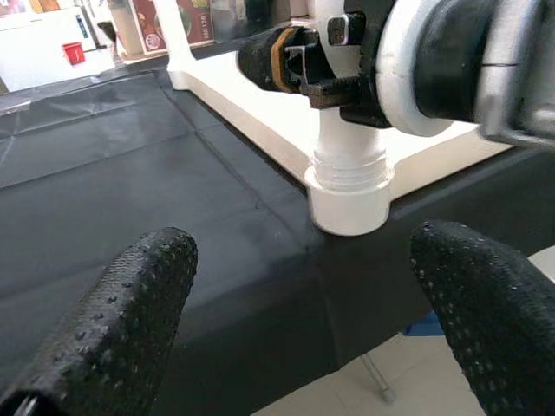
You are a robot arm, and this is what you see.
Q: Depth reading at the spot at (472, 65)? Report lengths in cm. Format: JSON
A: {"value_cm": 10.2}
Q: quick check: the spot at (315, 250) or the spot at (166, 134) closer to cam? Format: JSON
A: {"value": "spot at (315, 250)"}
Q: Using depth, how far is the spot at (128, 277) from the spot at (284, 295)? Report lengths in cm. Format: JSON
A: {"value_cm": 14.4}
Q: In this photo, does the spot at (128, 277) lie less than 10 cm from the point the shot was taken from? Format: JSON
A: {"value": true}
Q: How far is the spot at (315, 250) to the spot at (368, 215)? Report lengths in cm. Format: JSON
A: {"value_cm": 4.1}
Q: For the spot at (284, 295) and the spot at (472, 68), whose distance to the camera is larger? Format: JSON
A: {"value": "spot at (284, 295)"}
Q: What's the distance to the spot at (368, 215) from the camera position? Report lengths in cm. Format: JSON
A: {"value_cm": 21.4}
